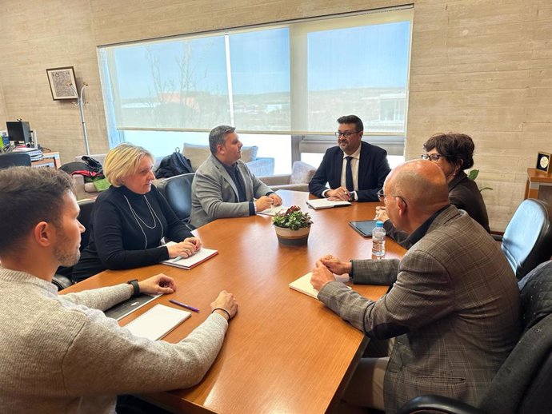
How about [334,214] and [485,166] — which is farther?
[485,166]

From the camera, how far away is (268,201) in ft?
7.99

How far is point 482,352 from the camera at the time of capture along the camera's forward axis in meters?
1.03

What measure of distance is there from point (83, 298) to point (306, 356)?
29.8 inches

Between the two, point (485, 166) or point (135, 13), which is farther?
point (135, 13)

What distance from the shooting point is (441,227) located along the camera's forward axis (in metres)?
1.08

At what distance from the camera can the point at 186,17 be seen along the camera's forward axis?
4.66 metres

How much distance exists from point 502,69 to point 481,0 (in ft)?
2.07

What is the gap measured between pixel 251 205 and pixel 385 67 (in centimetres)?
244

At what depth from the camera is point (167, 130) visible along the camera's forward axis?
213 inches

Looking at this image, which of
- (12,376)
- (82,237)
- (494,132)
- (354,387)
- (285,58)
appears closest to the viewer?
(12,376)

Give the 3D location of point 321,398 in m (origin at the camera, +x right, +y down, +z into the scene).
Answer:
(0.11, 0.46, 0.87)

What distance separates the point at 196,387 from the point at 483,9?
378cm

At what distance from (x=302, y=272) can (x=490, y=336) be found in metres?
0.71

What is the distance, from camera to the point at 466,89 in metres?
3.45

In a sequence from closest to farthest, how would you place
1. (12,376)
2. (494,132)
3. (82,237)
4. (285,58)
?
(12,376) → (82,237) → (494,132) → (285,58)

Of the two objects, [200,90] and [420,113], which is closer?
[420,113]

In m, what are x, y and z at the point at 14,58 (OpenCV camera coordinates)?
(-4.57, -2.59, 6.43)

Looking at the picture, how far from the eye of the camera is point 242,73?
4.66 m

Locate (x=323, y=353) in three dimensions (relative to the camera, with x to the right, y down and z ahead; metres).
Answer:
(0.13, 0.41, 1.04)

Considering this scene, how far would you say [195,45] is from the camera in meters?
4.84

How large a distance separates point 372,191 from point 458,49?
1841 millimetres

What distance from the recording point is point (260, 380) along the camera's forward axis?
938 mm
